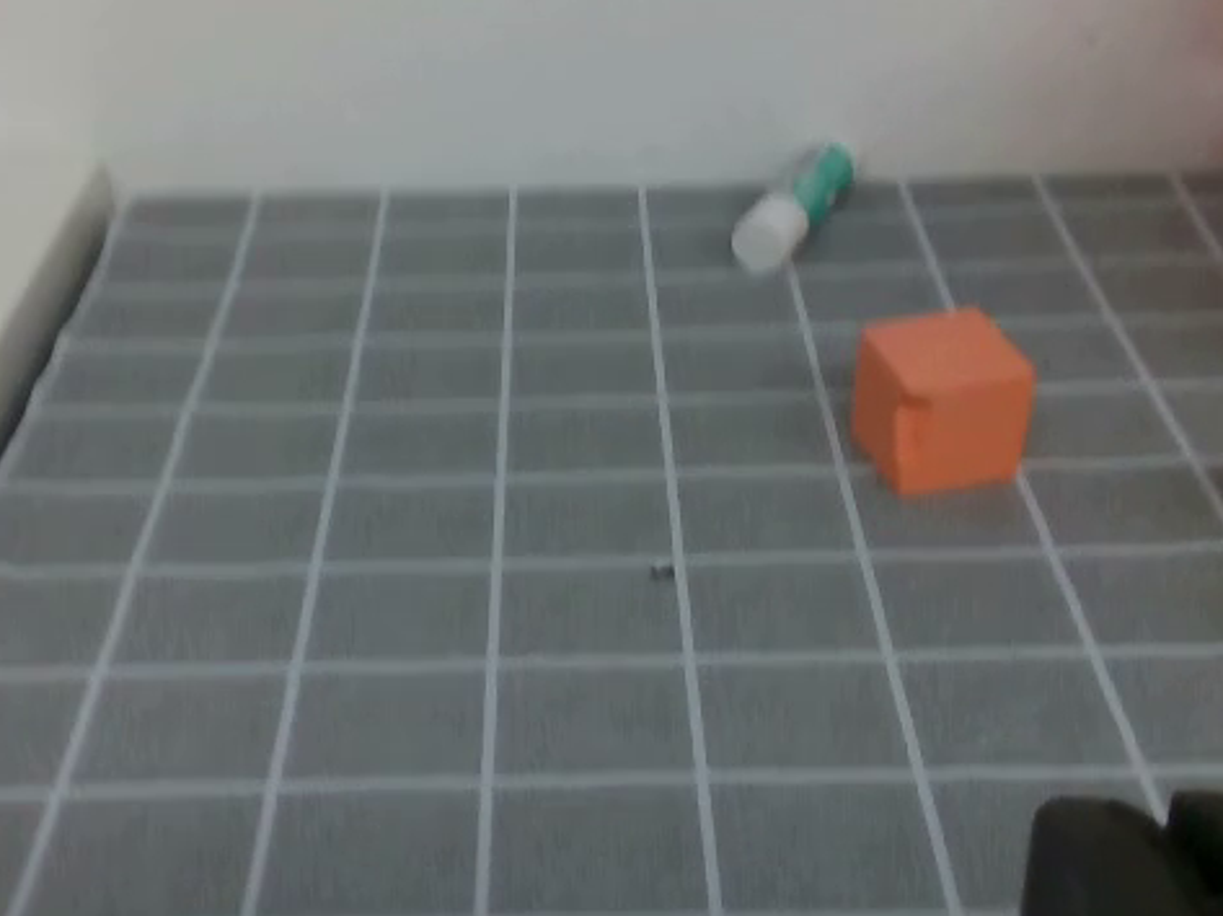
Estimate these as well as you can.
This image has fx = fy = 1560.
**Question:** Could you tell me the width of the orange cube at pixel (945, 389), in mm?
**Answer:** 50 mm

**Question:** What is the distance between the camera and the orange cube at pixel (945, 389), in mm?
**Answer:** 423 mm

